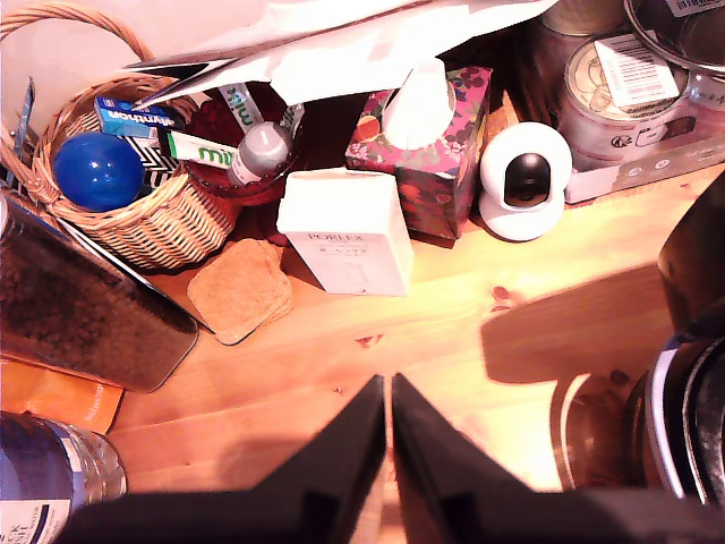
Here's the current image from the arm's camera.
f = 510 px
Along the camera's viewing axis, the point at (545,496) is 56 mm out.
The point at (363,440) is at a depth of 95 mm.
Between the point at (462,466) and the point at (512,527), the greater distance from the camera belongs to the point at (462,466).
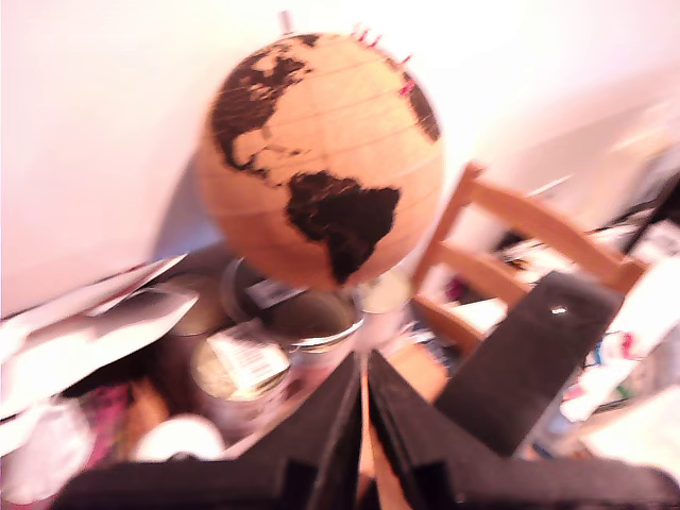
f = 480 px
Along the camera's viewing axis, the point at (122,473) is 58 mm out.
The point at (334,391) is at a depth of 105 mm.
Between the point at (330,403) and the point at (79,492), the greater distance from the camera belongs to the point at (330,403).
